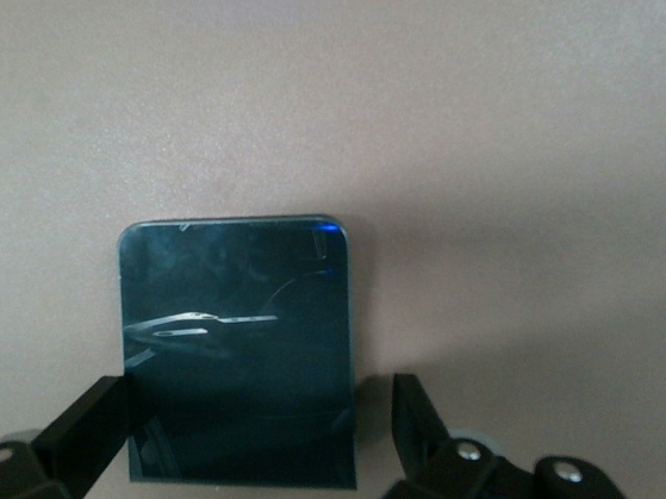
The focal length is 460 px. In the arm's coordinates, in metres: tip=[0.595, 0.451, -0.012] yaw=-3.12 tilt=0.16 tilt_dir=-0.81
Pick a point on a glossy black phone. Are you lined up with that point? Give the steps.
Glossy black phone: at (237, 323)
Going straight down, the gripper lands at: (263, 385)
Error right in the picture: about -0.004 m
Error up in the picture: about 0.027 m
Picture right, in the arm's axes = (cos(yaw), sin(yaw)) = (cos(-3.12), sin(-3.12)) = (-1.000, -0.022)
Picture up, in the arm's axes = (-sin(yaw), cos(yaw)) = (0.022, -1.000)
Move = error right * picture right + error up * picture up = -0.004 * (-1.000, -0.022) + 0.027 * (0.022, -1.000) = (0.005, -0.027) m
Goal = tip + move = (0.595, 0.451) + (0.005, -0.027) = (0.600, 0.424) m
Distance to move = sqrt(0.005^2 + (-0.027)^2) = 0.027 m
Lined up (within 0.02 m)? 0.027 >= 0.02, so no
